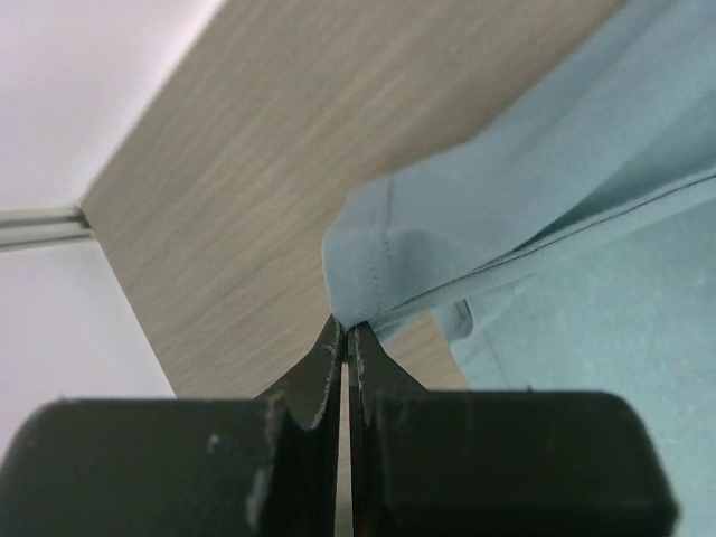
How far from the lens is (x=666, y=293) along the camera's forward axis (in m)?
0.20

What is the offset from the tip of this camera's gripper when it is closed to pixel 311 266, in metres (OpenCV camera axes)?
(-0.029, -0.021, 0.154)

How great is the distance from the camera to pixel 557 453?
1.23 inches

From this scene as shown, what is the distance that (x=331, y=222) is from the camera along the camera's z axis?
28.8cm

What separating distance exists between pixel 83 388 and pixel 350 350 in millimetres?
401

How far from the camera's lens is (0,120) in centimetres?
31.3

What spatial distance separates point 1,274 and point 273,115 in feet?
1.03

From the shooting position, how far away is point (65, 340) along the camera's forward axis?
41.6cm

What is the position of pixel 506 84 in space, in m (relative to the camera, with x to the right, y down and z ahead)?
(0.074, -0.094, 0.220)

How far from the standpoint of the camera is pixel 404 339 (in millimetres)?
278

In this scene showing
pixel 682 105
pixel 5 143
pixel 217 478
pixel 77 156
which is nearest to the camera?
pixel 217 478

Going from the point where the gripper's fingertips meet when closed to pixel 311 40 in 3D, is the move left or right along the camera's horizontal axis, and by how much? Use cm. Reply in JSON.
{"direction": "left", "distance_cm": 2.6}

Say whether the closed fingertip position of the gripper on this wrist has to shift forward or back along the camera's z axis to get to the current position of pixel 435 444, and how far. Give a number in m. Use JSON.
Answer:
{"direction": "back", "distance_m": 0.118}

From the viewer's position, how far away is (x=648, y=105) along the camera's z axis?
17.7 centimetres

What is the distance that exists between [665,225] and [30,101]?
40.4 cm

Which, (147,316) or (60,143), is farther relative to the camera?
(147,316)

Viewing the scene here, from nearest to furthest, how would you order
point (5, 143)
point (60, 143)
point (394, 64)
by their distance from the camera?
point (394, 64), point (5, 143), point (60, 143)

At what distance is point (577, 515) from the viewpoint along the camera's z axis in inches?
1.13

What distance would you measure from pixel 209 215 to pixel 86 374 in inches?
8.49

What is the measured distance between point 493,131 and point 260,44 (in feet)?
0.56

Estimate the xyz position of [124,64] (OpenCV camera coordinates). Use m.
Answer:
(-0.174, -0.154, 0.323)

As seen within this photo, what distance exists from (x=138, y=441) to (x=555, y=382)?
0.784 feet

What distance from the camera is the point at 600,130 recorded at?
18.4 cm

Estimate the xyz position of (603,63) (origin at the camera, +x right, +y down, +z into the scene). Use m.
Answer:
(0.108, -0.092, 0.192)

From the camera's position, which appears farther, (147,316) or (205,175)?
(147,316)

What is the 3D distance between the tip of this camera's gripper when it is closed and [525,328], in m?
0.12

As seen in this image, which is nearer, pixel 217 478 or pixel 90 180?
pixel 217 478
